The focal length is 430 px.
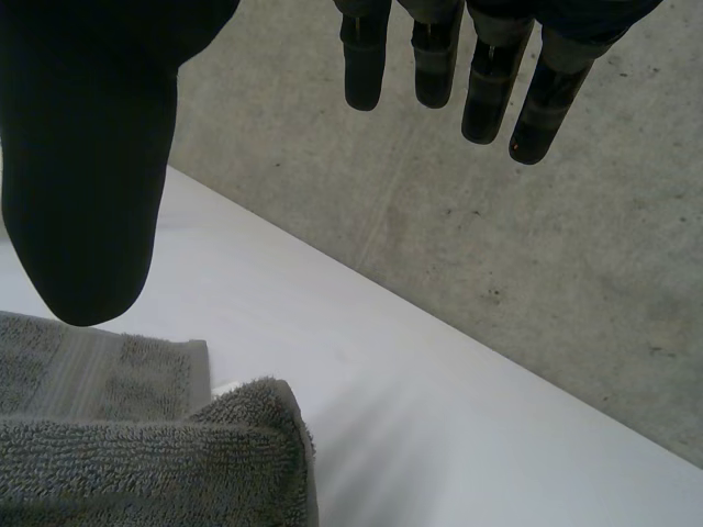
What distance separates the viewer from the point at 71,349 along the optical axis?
305mm

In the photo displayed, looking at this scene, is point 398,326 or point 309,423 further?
point 398,326

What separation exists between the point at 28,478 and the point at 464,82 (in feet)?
2.033

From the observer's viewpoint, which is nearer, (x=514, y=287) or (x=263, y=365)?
(x=263, y=365)

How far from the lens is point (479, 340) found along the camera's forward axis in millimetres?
636

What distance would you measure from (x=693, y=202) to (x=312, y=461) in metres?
0.548

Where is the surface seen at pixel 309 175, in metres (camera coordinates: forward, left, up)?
(0.734, 0.065, 0.144)

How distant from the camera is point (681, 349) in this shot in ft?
1.729

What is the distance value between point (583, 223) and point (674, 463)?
31.5 centimetres

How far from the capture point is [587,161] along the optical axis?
547 millimetres

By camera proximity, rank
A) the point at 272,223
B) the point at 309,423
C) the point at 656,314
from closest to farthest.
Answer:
the point at 309,423 → the point at 656,314 → the point at 272,223

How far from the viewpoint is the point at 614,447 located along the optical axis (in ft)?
1.675

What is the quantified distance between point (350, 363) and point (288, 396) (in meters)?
0.236

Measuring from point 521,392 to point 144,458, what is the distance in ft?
1.599

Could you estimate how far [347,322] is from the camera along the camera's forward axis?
0.526 m

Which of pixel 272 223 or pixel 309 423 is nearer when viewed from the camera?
pixel 309 423

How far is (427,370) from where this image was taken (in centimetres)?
49.8

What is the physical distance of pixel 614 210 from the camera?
54.0cm

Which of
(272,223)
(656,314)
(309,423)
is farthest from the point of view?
(272,223)

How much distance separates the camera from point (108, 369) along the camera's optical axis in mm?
301

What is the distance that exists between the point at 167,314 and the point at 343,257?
36.8 cm

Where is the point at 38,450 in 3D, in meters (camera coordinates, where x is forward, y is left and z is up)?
(0.154, 0.111, -0.068)

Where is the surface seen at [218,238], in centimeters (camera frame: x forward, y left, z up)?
(61.6, 18.4, 3.0)
